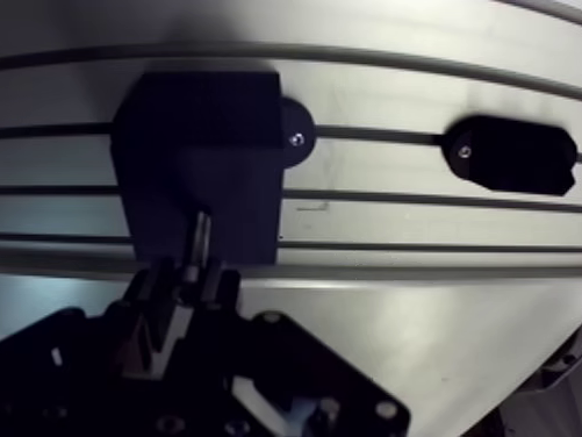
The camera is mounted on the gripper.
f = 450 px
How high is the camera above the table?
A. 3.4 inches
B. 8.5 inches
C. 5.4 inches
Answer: B. 8.5 inches
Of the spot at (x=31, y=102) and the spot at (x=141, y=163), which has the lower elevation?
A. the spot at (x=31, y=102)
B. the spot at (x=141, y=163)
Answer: A. the spot at (x=31, y=102)
